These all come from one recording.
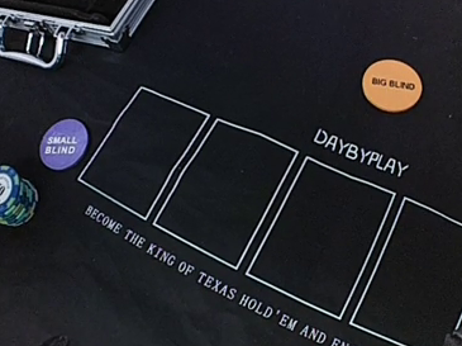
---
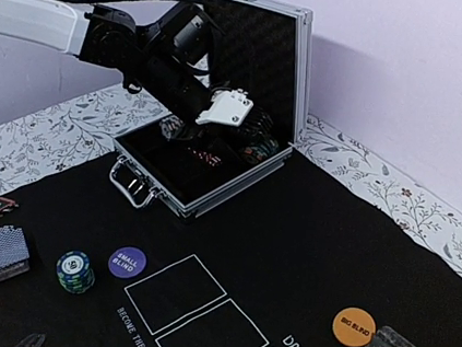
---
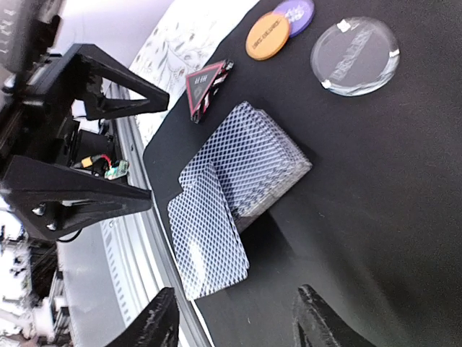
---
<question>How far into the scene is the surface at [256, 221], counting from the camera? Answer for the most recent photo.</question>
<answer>The camera is 17.6 cm from the surface at [256, 221].</answer>
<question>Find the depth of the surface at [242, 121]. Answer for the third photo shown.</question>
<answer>It's about 17.2 cm away.</answer>
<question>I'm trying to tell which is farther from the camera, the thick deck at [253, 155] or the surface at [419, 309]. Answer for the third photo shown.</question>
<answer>The thick deck at [253, 155], by depth.</answer>
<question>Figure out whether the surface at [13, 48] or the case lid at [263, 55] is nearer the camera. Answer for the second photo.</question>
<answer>The case lid at [263, 55] is closest.</answer>
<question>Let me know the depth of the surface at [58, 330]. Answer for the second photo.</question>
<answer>That's 35.3 cm.</answer>
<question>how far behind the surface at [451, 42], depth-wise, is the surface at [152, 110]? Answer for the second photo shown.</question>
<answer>By about 29.4 cm.</answer>
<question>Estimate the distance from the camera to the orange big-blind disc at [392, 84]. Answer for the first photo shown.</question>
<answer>I'd estimate 31.9 cm.</answer>
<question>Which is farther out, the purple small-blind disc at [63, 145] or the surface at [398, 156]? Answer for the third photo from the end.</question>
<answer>Farther: the purple small-blind disc at [63, 145]</answer>
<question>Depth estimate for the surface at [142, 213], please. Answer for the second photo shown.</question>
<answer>Approximately 49.9 cm.</answer>
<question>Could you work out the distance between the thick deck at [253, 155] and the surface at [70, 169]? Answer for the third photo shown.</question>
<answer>Close to 10.8 cm.</answer>
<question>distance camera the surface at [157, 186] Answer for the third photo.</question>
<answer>It's 27.1 cm away.</answer>
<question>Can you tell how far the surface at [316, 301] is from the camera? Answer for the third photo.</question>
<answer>Looks like 7.6 cm.</answer>
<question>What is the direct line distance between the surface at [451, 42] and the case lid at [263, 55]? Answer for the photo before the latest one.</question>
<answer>27.0 cm or so.</answer>
